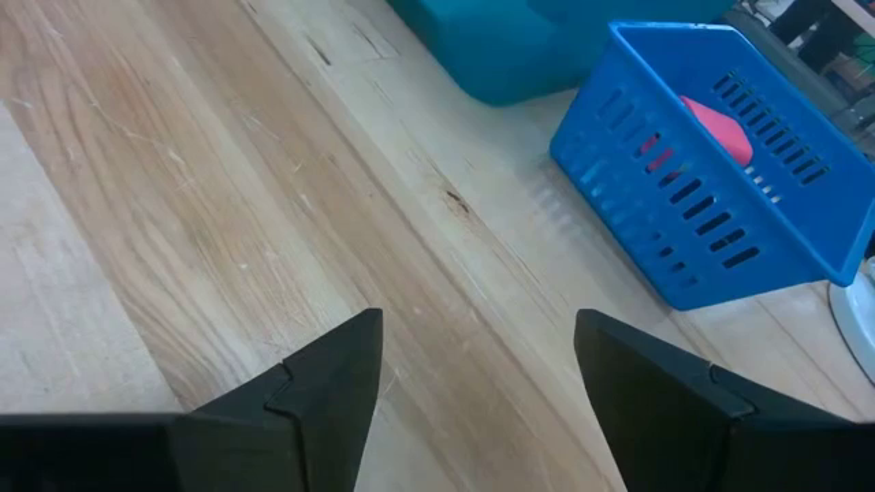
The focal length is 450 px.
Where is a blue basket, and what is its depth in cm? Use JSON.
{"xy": [733, 231], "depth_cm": 14.8}
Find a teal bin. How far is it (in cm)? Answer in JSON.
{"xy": [517, 48], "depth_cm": 17.5}
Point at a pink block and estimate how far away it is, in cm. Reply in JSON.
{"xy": [725, 129], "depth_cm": 22.2}
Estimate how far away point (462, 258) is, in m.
0.15
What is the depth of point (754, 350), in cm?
19.7
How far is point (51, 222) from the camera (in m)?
0.10
